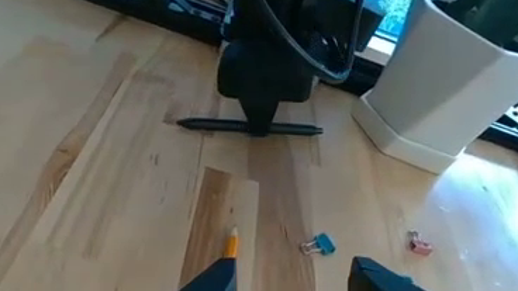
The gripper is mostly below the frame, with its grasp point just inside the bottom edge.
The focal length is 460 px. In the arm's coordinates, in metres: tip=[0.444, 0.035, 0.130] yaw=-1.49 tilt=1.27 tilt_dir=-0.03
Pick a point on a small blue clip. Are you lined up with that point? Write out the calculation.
Small blue clip: pixel (321, 246)
Going straight down, the gripper lands: below the picture
Gap right in the picture ≈ 0.083 m
Gap up in the picture ≈ 0.162 m
Picture right, in the arm's axes = (cos(yaw), sin(yaw)) = (cos(-1.49), sin(-1.49)) = (0.081, -0.997)
Picture up, in the arm's axes = (-sin(yaw), cos(yaw)) = (0.997, 0.081)
Move = gap right × picture right + gap up × picture up = 0.083 × (0.081, -0.997) + 0.162 × (0.997, 0.081) = (0.168, -0.070) m
Goal = tip + move = (0.444, 0.035) + (0.168, -0.070) = (0.612, -0.035) m
Distance to move = √(0.168² + (-0.070)²) = 0.182 m
Lined up (within 0.02 m)? 0.182 ≥ 0.02, so no
